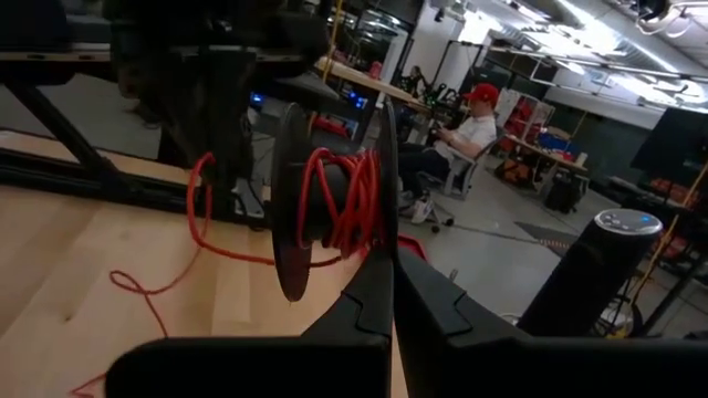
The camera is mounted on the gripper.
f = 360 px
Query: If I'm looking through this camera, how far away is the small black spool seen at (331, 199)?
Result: Along the camera's viewing axis, the small black spool seen at (331, 199) is 0.112 m out.
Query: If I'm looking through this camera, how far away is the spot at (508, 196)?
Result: Along the camera's viewing axis, the spot at (508, 196) is 5.082 m out.
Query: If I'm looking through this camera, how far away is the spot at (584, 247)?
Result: Along the camera's viewing axis, the spot at (584, 247) is 0.827 m out.
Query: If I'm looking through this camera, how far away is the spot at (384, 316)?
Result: Along the camera's viewing axis, the spot at (384, 316) is 0.063 m out.
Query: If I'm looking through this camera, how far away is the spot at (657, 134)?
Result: Along the camera's viewing axis, the spot at (657, 134) is 2.135 m out.
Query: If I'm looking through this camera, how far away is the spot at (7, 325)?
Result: Along the camera's viewing axis, the spot at (7, 325) is 0.319 m out.
